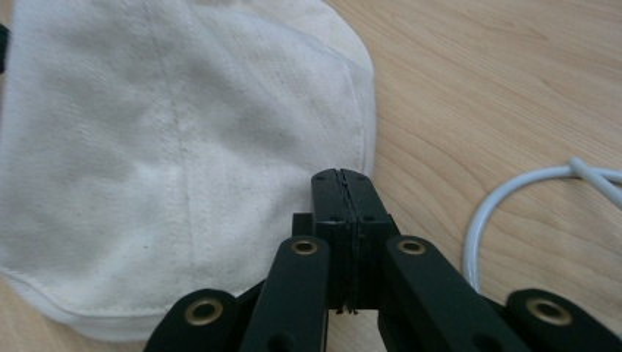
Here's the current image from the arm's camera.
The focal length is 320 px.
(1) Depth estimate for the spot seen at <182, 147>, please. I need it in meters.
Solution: 0.122 meters
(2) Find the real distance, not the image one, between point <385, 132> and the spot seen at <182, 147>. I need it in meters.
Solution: 0.105 meters
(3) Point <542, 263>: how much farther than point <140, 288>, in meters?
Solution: 0.029 meters
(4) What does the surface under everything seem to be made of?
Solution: It seems to be made of light-coloured wood or a wood-look material.
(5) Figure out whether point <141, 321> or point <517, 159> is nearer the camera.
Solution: Point <141, 321>
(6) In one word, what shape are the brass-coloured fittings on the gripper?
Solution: Round
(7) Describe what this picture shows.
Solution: A black gripper reaches over a wood-grain surface where a white cloth item that looks like a hat lies on the left and a pale cable curves on the right.
